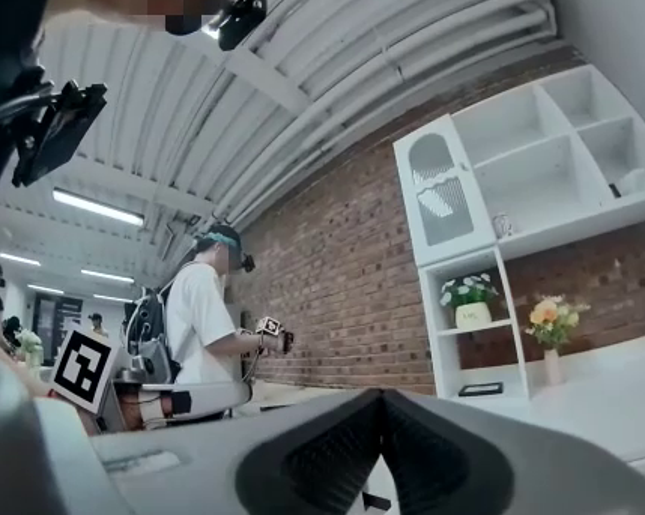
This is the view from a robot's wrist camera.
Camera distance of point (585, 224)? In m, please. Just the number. 0.42
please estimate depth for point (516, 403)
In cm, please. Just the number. 41
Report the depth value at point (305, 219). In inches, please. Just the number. 78
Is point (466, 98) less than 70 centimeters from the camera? No.
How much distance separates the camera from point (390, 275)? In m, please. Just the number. 1.23
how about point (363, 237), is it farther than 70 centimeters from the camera Yes.
